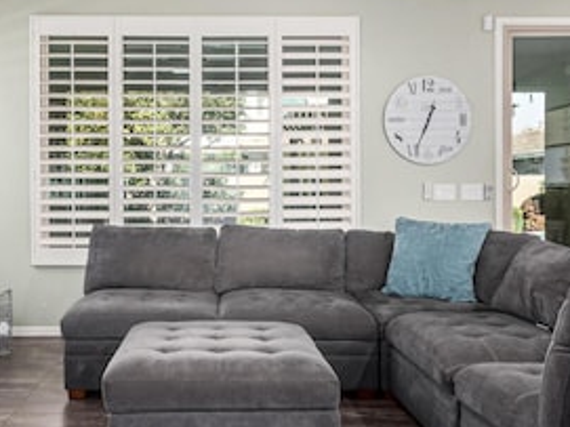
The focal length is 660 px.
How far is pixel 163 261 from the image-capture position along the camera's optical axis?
14.1 feet

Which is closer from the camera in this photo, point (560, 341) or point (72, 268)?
point (560, 341)

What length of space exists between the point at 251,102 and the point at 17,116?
1.77 m

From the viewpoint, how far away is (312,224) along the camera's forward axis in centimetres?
510

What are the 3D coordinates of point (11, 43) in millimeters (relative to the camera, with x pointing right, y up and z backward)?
(-2076, 1291, -4770)

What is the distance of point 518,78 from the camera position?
5.36 m

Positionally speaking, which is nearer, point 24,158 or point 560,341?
point 560,341

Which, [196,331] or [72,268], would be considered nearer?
[196,331]

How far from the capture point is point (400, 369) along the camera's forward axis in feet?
11.6

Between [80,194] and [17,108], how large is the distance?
811 mm

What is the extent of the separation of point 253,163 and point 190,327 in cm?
208

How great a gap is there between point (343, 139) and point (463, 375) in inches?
106

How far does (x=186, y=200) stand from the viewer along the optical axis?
16.3ft

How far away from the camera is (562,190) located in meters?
5.51

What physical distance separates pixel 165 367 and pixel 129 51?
309 centimetres

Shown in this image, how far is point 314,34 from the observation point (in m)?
5.04

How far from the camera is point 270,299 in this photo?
392 centimetres

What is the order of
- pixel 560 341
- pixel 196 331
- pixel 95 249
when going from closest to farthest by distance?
1. pixel 560 341
2. pixel 196 331
3. pixel 95 249

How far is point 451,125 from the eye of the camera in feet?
17.1

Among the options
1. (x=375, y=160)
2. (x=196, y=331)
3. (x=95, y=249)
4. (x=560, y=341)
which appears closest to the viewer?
(x=560, y=341)

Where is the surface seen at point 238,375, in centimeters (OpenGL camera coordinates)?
(-18, -60, -249)

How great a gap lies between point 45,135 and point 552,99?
12.9 feet

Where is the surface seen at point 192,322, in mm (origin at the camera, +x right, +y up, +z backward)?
(-468, -538, -3255)
